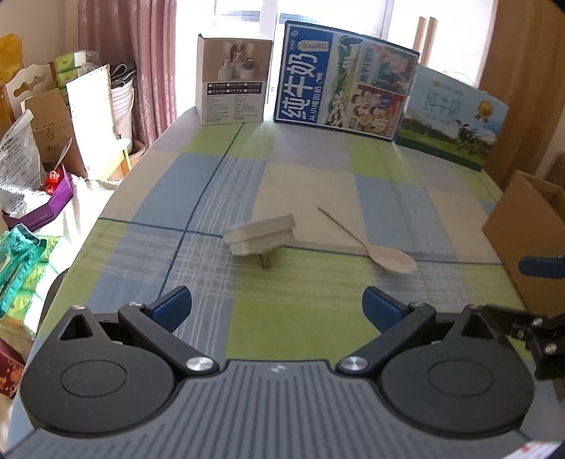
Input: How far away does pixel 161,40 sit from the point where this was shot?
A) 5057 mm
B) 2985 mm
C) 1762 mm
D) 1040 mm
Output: D
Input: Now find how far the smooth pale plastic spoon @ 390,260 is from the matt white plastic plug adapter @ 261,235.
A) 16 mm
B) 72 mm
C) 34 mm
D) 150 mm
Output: D
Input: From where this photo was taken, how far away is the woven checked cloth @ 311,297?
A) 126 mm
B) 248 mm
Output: B
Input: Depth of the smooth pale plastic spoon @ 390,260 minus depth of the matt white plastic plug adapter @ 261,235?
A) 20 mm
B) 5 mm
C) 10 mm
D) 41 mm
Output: D
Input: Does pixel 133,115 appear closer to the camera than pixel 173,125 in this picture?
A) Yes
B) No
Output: B
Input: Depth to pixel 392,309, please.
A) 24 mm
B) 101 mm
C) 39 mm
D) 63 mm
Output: B
